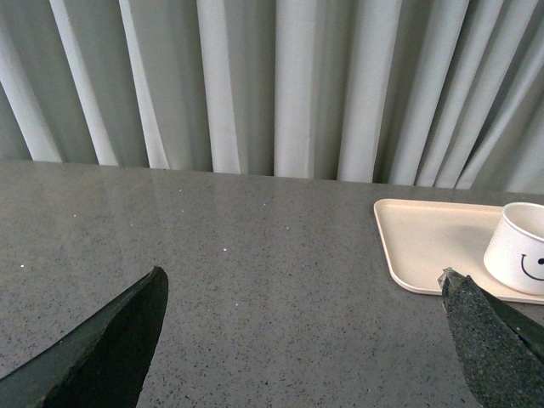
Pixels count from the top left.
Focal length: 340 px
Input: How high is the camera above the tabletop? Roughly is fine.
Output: 317 mm
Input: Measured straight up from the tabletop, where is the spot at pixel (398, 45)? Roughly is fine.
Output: 259 mm
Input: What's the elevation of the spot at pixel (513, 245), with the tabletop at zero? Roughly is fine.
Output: 70 mm
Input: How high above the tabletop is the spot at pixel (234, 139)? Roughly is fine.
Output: 83 mm
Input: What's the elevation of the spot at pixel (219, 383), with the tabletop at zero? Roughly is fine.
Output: 0 mm
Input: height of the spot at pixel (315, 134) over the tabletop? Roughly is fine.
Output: 95 mm
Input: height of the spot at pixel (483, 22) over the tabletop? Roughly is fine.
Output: 299 mm
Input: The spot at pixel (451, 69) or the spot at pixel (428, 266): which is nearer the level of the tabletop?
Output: The spot at pixel (428, 266)
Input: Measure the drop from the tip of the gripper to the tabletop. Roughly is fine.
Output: 246 mm
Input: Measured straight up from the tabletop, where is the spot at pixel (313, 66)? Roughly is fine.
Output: 223 mm
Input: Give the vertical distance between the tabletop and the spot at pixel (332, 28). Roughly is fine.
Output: 283 mm
